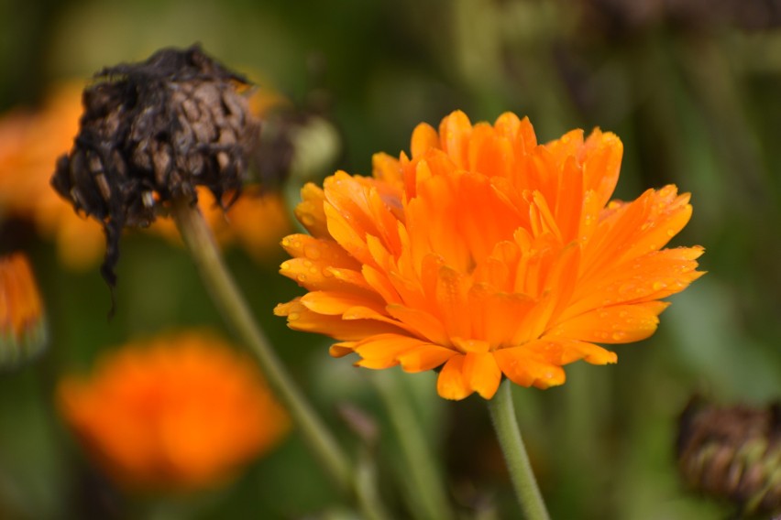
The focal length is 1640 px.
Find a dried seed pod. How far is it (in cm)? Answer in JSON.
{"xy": [156, 141], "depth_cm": 21.0}
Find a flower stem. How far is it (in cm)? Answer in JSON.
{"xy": [258, 341], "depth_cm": 22.4}
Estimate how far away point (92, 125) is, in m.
0.213
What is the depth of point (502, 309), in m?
0.186
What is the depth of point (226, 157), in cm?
21.4
